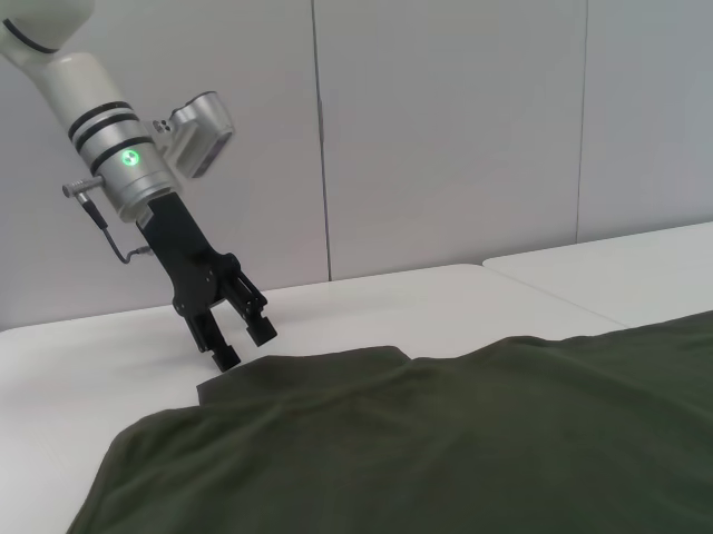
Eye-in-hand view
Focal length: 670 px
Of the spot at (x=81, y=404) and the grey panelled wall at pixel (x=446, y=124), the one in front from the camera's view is the spot at (x=81, y=404).
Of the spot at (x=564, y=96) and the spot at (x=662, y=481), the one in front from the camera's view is the spot at (x=662, y=481).
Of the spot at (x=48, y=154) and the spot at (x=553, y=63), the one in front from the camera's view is the spot at (x=48, y=154).
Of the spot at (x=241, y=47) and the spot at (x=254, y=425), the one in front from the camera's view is the spot at (x=254, y=425).
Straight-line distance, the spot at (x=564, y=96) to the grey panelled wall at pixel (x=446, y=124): eighteen centimetres.
